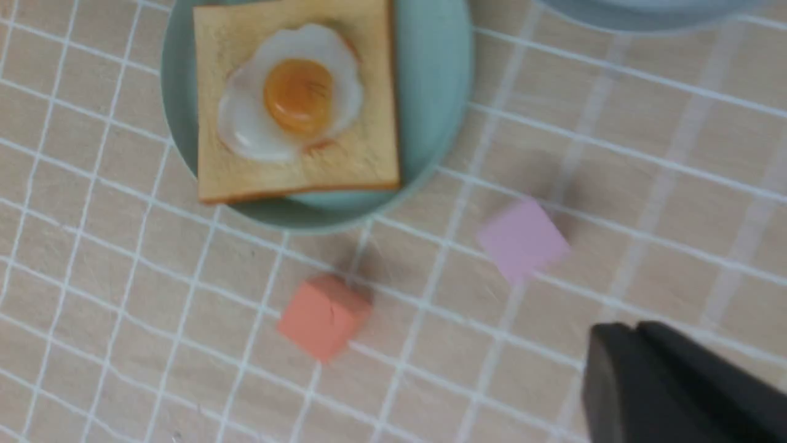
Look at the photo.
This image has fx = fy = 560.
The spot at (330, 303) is 3.5 centimetres above the table.
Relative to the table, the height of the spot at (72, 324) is 0.0 centimetres.
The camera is 31.8 centimetres above the table.
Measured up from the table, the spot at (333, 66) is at 3.0 centimetres.
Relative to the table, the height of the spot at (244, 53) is 3.0 centimetres.
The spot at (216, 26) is 3.1 centimetres above the table.
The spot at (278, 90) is 3.7 centimetres above the table.
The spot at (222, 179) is 3.6 centimetres above the table.
